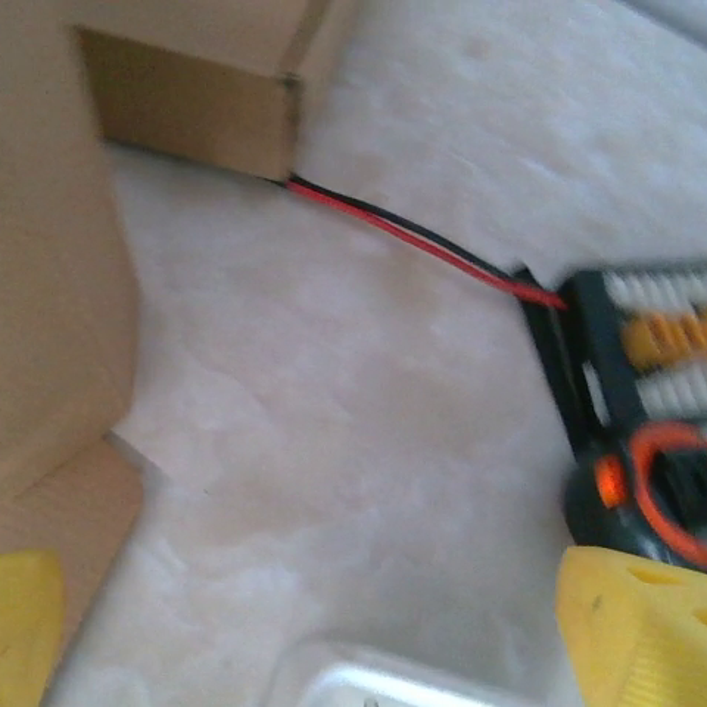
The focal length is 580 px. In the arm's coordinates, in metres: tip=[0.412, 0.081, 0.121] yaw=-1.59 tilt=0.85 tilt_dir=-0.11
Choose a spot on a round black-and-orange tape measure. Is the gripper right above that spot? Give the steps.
Round black-and-orange tape measure: at (676, 494)
Going straight down, the gripper lands at: (272, 589)
Gap right in the picture ≈ 0.122 m
Gap up in the picture ≈ 0.027 m
Picture right, in the arm's axes = (cos(yaw), sin(yaw)) = (cos(-1.59), sin(-1.59)) = (-0.019, -1.000)
Picture up, in the arm's axes = (-sin(yaw), cos(yaw)) = (1.000, -0.019)
Move = gap right × picture right + gap up × picture up = 0.122 × (-0.019, -1.000) + 0.027 × (1.000, -0.019) = (0.025, -0.123) m
Goal = tip + move = (0.412, 0.081) + (0.025, -0.123) = (0.437, -0.042) m
Length of the move = √(0.025² + (-0.123)²) = 0.126 m
Lined up (within 0.02 m)? 0.126 ≥ 0.02, so no
